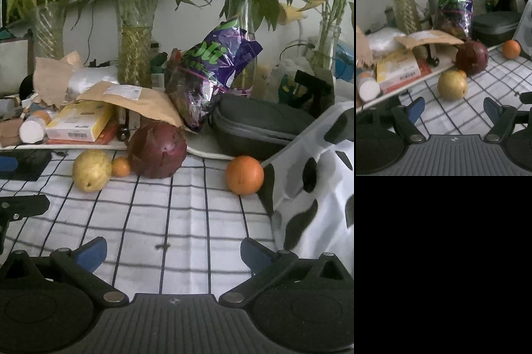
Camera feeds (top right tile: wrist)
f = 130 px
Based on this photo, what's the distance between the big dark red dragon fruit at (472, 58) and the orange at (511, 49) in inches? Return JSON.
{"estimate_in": 5.0}
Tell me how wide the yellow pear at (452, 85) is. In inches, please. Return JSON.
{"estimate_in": 2.2}
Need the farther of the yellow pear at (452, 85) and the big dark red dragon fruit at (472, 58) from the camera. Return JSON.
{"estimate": "big dark red dragon fruit"}
